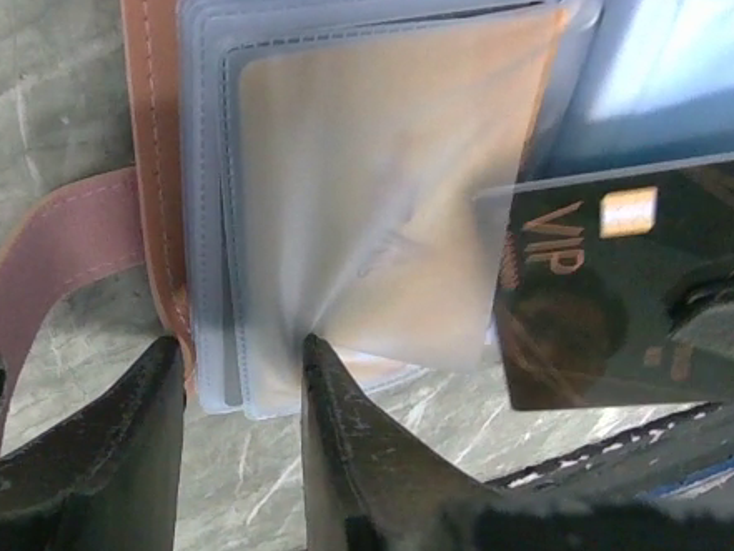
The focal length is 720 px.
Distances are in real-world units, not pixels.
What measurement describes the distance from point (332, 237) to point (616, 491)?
0.850 feet

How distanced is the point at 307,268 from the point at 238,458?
87 millimetres

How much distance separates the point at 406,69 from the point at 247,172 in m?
0.029

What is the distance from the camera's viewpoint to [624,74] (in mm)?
123

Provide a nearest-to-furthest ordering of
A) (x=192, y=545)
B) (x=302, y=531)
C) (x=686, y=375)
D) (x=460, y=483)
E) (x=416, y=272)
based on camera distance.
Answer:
(x=460, y=483)
(x=416, y=272)
(x=686, y=375)
(x=192, y=545)
(x=302, y=531)

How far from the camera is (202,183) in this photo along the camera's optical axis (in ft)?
0.366

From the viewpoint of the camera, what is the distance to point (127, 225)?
0.124 m

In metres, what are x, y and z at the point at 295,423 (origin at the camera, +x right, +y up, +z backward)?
(-0.020, -0.040, -0.196)

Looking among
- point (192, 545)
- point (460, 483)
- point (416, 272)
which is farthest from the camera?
point (192, 545)

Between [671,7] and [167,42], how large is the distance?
0.077m

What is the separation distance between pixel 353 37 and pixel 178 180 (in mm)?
37

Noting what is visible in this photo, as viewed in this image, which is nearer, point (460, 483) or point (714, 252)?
point (460, 483)

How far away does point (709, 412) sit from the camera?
0.315m

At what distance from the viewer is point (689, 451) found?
0.339 meters

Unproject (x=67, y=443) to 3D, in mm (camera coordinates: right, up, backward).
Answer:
(-37, -21, -85)

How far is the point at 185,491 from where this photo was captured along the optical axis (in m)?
0.197

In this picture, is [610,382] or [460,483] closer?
[460,483]

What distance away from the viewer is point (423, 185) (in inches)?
5.09

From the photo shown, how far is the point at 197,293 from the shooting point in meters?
0.127

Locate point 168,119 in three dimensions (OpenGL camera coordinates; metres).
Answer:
(-0.031, 0.024, -0.109)

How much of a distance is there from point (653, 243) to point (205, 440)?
4.55 inches

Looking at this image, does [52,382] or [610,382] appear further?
[610,382]

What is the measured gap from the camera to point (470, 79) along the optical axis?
117mm
